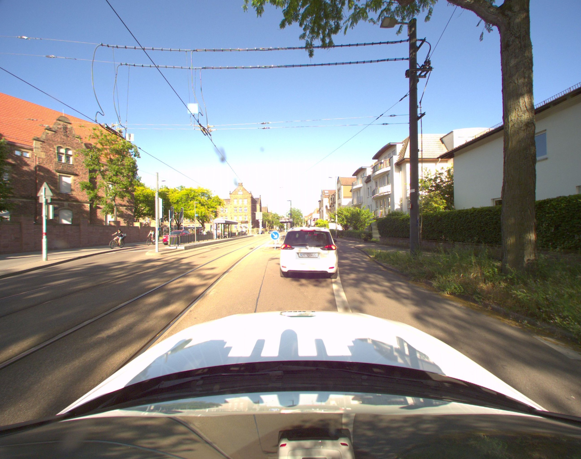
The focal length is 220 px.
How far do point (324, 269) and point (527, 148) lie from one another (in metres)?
5.10

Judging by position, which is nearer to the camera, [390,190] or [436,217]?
[436,217]

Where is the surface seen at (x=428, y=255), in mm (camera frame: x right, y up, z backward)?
(4430, -883, -7179)

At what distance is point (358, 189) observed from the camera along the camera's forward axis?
3696 cm

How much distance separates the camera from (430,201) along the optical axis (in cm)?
1675

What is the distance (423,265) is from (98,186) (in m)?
40.7

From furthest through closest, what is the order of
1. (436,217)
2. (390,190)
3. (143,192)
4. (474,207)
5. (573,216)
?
(143,192) > (390,190) > (436,217) > (474,207) > (573,216)

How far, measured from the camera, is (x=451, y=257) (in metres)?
5.69

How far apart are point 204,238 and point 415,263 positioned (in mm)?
25838

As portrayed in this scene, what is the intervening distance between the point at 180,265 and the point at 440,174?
21.0m

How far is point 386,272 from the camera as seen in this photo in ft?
25.6

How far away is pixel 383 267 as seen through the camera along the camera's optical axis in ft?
29.7

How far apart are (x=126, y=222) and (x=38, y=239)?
23575 mm

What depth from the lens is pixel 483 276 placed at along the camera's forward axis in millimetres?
4995

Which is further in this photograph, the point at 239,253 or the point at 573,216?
the point at 239,253

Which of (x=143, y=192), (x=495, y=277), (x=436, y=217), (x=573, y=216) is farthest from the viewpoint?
(x=143, y=192)

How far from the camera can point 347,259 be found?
11.4 meters

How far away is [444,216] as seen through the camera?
1122cm

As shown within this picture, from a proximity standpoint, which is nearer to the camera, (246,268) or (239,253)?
(246,268)

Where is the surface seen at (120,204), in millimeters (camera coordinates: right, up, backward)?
(-29447, 3893, -36757)

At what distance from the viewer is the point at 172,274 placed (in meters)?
7.79

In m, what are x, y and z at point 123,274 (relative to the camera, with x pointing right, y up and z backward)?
(-6.39, -1.71, -8.13)

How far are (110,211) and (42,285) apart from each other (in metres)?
32.3
